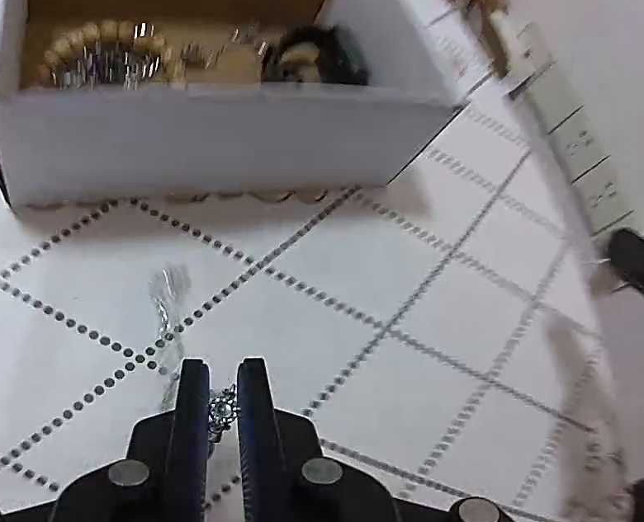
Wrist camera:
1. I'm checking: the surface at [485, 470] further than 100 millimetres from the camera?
Yes
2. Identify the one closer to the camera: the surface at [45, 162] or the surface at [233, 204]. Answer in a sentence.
Of the surface at [45, 162] and the surface at [233, 204], the one in front from the camera's view is the surface at [45, 162].
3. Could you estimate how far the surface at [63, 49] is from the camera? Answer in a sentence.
Seen from the camera, the surface at [63, 49] lies at a depth of 193 millimetres.
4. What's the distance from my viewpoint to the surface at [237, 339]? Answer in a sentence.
The surface at [237, 339] has a depth from the camera of 194 millimetres.
